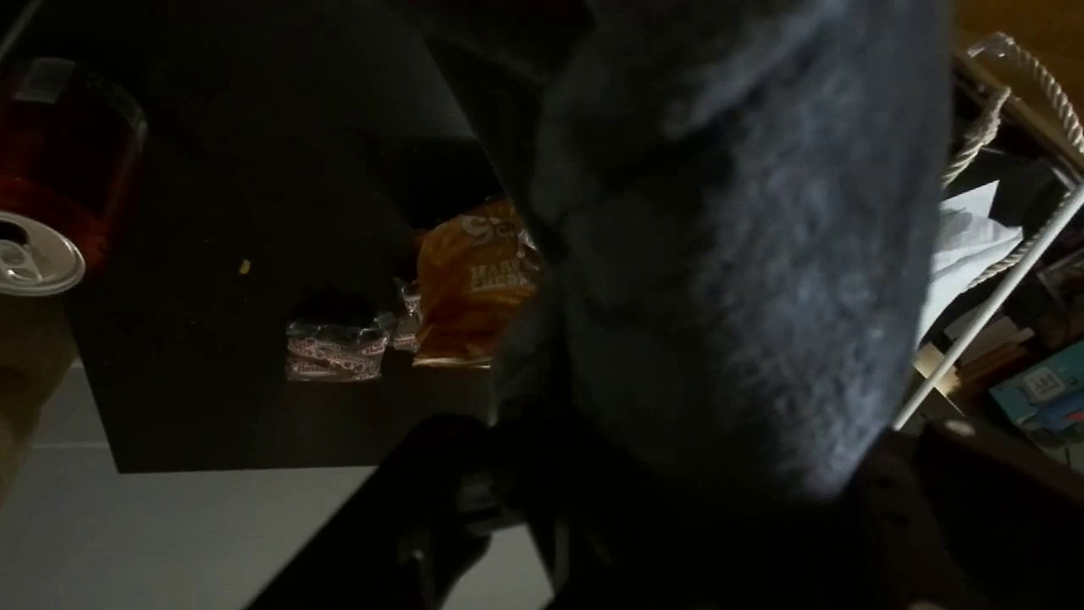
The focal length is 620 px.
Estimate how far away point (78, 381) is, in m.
1.05
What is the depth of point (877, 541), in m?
0.08
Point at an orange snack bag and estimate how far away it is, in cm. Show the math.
Pixel: (471, 287)
Edges: (474, 367), (480, 206)
Span in the image = sqrt((480 - 474)**2 + (367 - 206)**2) = 161 px
Real span ~ 11.7 cm
Depth = focal length * real span / span in the image = 620 * 11.7 / 161 = 45.1 cm
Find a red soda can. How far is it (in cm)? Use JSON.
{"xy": [68, 152], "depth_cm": 28.2}
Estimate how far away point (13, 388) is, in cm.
70.1
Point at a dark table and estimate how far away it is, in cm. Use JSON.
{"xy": [212, 382], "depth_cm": 55.3}
